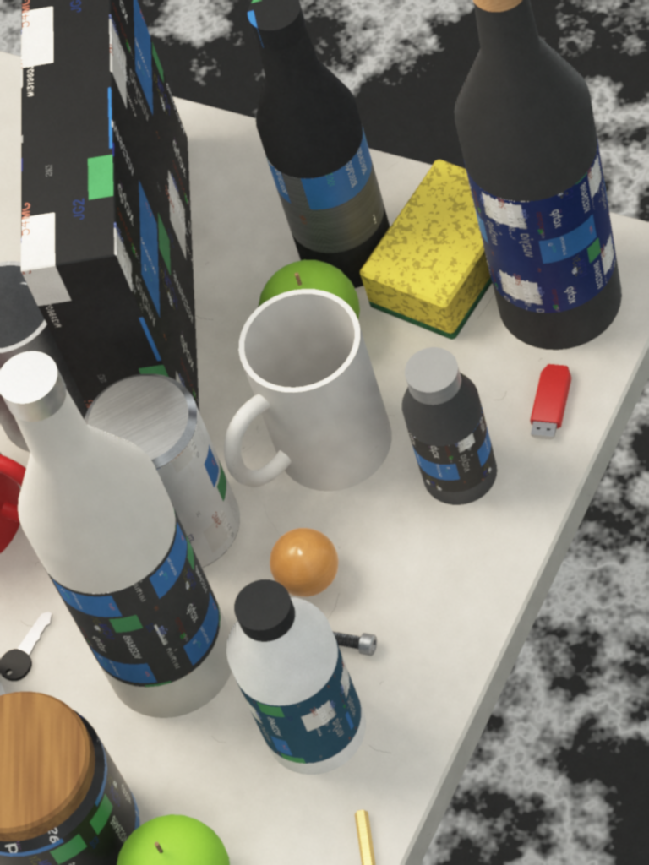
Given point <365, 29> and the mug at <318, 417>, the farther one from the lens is point <365, 29>.
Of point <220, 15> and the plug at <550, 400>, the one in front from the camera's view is the plug at <550, 400>.
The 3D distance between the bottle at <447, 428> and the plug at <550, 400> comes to 0.4 feet.
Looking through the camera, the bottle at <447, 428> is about 4.9 feet away.
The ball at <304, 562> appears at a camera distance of 5.0 feet.
